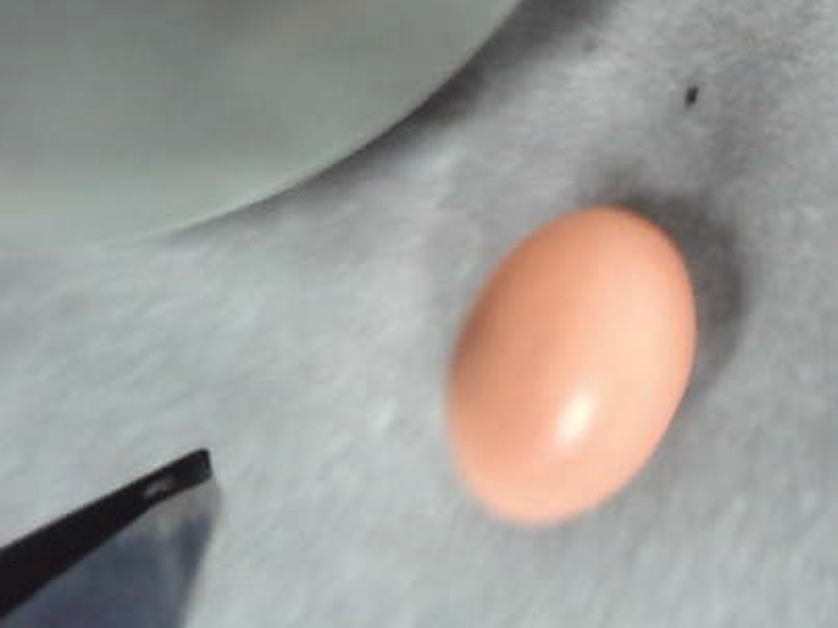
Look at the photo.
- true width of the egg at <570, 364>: 0.042 m.
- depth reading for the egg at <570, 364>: 0.163 m.
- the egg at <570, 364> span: 0.061 m.
